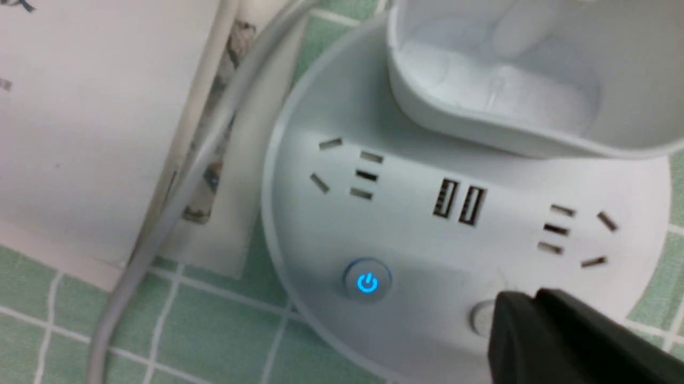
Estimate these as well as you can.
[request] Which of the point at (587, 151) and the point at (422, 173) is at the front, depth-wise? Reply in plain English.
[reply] I'd say the point at (587, 151).
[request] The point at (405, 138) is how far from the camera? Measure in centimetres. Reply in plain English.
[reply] Around 15.9cm.
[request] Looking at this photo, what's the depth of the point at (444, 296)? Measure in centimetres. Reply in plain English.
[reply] The point at (444, 296) sits about 16.3cm away.
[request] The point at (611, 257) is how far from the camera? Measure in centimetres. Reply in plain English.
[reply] I'd estimate 15.8cm.
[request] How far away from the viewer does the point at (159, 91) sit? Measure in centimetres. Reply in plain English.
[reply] The depth is 15.9cm.
